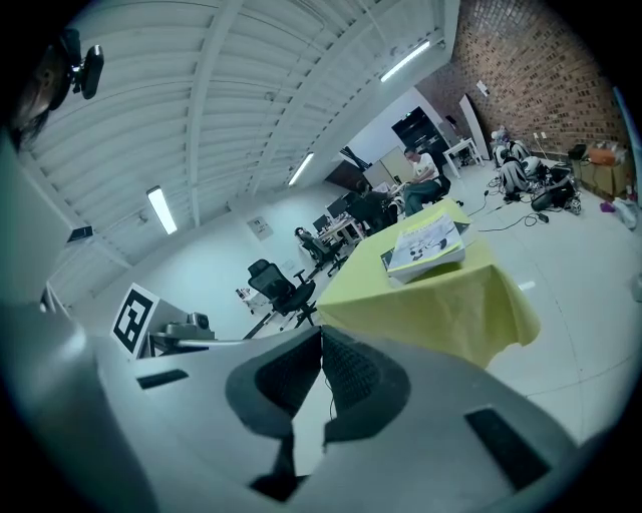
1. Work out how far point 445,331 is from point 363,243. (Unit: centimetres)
69.2 centimetres.
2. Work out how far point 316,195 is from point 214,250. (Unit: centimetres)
375.5 centimetres.
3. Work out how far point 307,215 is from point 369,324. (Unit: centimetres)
451.6 centimetres.
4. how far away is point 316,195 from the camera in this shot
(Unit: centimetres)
524.3 centimetres.
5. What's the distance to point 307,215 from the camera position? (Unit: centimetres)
473.0 centimetres.
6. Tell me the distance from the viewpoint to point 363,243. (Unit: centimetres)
96.1 centimetres.
